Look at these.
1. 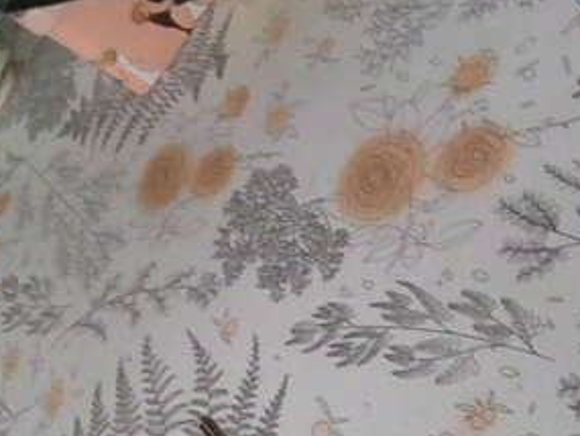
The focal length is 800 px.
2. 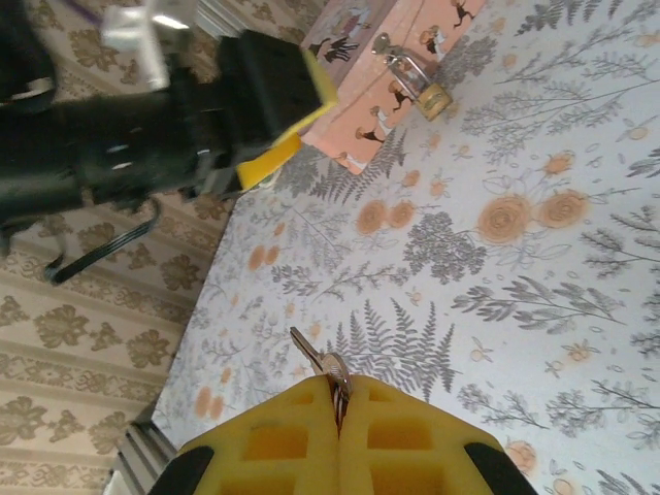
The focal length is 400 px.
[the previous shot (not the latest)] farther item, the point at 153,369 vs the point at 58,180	The point at 58,180
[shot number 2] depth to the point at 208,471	57 millimeters
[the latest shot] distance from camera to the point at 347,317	388 millimeters
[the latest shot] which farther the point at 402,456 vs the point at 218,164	The point at 218,164
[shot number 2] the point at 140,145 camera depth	204 millimeters
